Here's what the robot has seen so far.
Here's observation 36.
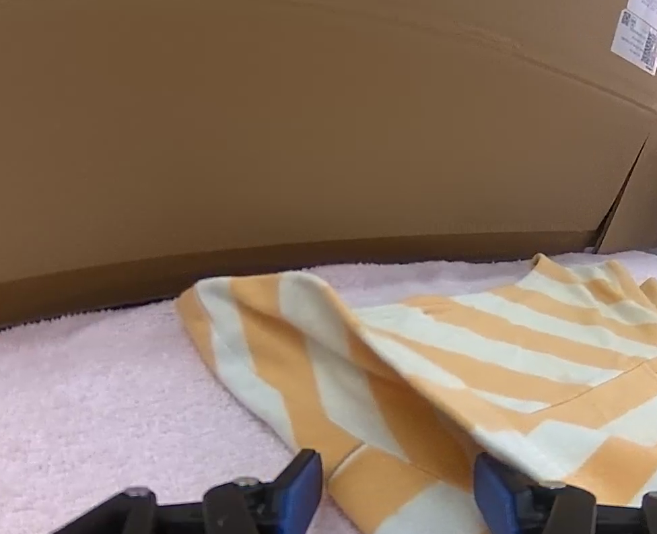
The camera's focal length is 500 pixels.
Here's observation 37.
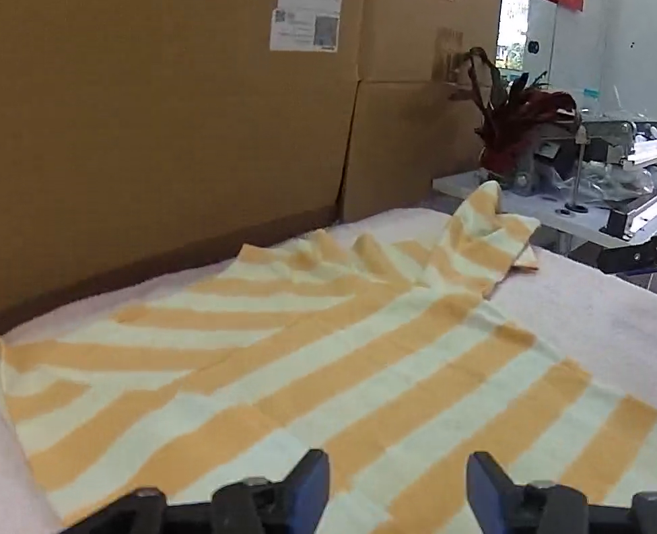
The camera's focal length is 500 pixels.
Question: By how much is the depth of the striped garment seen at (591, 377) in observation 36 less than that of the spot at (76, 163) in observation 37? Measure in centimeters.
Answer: 10.3

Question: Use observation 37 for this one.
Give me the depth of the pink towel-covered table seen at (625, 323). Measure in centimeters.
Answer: 34.2

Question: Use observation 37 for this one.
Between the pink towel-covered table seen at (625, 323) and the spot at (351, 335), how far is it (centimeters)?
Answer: 21.5

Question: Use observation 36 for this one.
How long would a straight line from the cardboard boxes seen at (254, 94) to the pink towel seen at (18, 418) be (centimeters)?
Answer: 18.1

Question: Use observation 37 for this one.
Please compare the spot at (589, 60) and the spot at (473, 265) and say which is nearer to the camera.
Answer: spot at (473, 265)

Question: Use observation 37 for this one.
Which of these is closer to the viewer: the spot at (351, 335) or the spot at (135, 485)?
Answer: spot at (135, 485)

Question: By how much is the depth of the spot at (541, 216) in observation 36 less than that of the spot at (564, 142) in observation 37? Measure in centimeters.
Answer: 20.8

